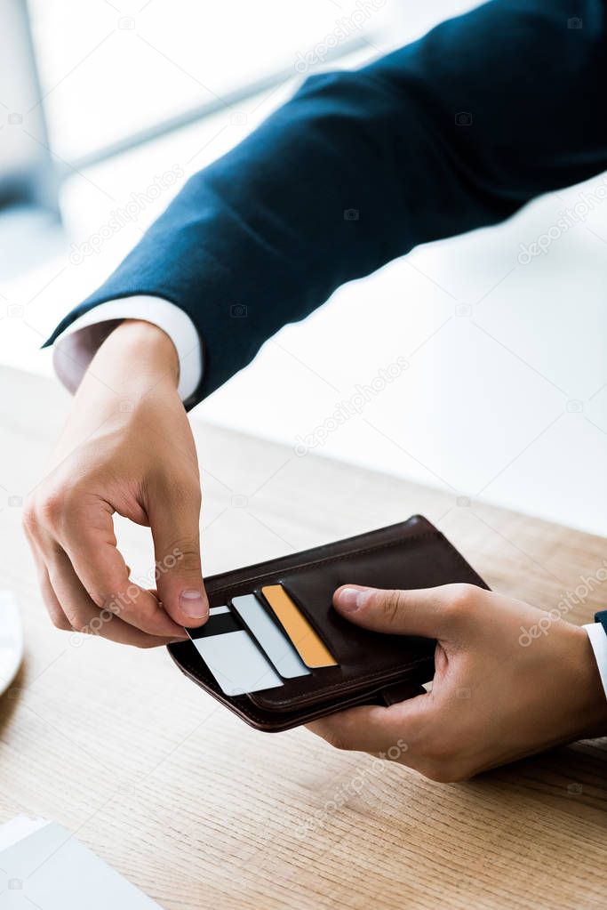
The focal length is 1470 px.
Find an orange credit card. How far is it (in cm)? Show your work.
Position in the image: (298, 628)
Endpoints: (267, 585), (325, 666)
Apparent span = sqrt((325 - 267)^2 + (666 - 585)^2) = 100 px
Real span ≈ 6.5 cm
Depth = focal length * real span / apparent span = 1470 * 6.5 / 100 = 95.5 cm
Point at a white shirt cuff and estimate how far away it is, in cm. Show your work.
Position in the image: (107, 319)
Endpoints: (54, 343), (198, 338)
Apparent span = sqrt((198 - 54)^2 + (343 - 338)^2) = 144 px
Real span ≈ 11.1 cm
Depth = focal length * real span / apparent span = 1470 * 11.1 / 144 = 113.3 cm
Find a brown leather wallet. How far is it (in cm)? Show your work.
Position in the image: (342, 638)
Endpoints: (219, 701), (454, 548)
Apparent span = sqrt((454 - 219)^2 + (701 - 548)^2) = 280 px
Real span ≈ 18.3 cm
Depth = focal length * real span / apparent span = 1470 * 18.3 / 280 = 96.1 cm
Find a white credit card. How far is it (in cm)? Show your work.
Position in the image: (233, 655)
Endpoints: (205, 623), (260, 688)
Apparent span = sqrt((260 - 205)^2 + (688 - 623)^2) = 85 px
Real span ≈ 5.5 cm
Depth = focal length * real span / apparent span = 1470 * 5.5 / 85 = 95.1 cm
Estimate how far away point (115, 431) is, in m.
1.017
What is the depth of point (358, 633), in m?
0.959
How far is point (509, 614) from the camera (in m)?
0.948
